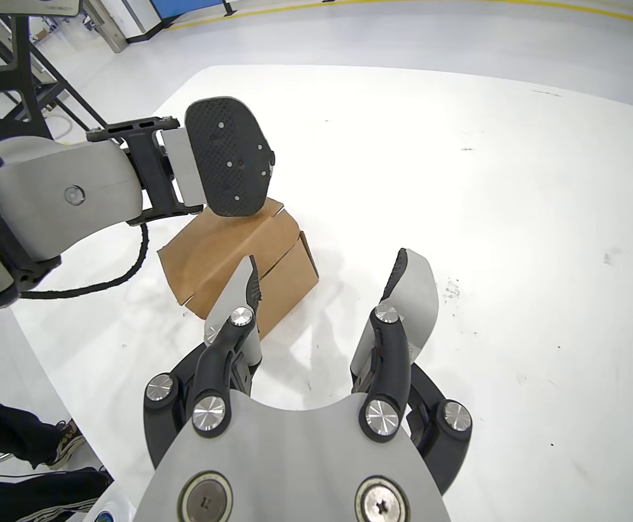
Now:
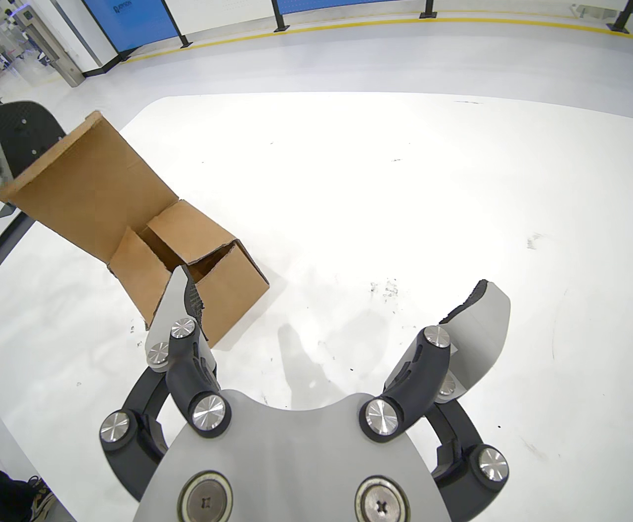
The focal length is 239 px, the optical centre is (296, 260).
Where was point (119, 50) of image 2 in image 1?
[163, 16]
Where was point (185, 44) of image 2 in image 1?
[229, 12]
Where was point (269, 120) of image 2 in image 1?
[324, 96]
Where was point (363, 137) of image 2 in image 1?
[427, 121]
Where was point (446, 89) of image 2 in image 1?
[505, 76]
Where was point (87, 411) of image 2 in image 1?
[135, 371]
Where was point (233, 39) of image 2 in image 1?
[278, 8]
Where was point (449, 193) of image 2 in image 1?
[522, 193]
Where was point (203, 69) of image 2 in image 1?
[245, 39]
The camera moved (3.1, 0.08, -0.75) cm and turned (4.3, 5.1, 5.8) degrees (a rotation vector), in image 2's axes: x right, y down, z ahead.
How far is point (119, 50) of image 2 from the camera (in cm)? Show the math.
Match in image 1: (163, 16)
Lens distortion: too large to triangulate
Depth ≈ 293.4 cm
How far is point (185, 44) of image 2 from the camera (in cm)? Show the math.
Match in image 1: (229, 12)
Lens distortion: too large to triangulate
Depth ≈ 270.0 cm
